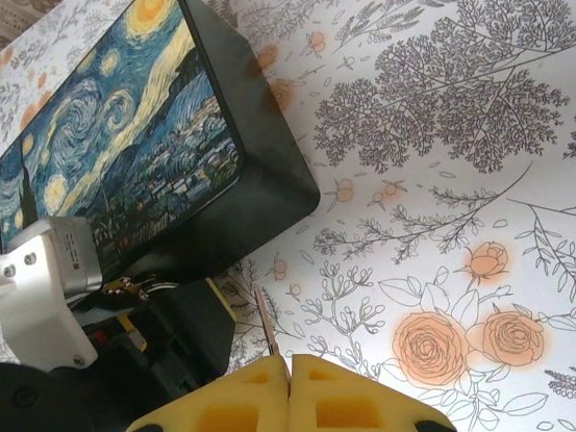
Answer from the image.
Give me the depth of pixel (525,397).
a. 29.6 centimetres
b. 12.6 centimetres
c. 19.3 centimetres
c. 19.3 centimetres
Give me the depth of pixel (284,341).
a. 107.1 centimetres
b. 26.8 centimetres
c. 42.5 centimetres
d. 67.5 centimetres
b. 26.8 centimetres
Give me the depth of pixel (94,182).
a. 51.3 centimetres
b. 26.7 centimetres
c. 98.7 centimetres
b. 26.7 centimetres
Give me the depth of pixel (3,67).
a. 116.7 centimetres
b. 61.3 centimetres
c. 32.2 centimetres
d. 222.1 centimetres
b. 61.3 centimetres
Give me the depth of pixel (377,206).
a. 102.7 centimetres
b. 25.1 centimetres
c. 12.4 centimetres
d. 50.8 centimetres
b. 25.1 centimetres
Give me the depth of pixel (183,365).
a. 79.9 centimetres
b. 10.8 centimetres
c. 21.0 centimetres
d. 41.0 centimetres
c. 21.0 centimetres
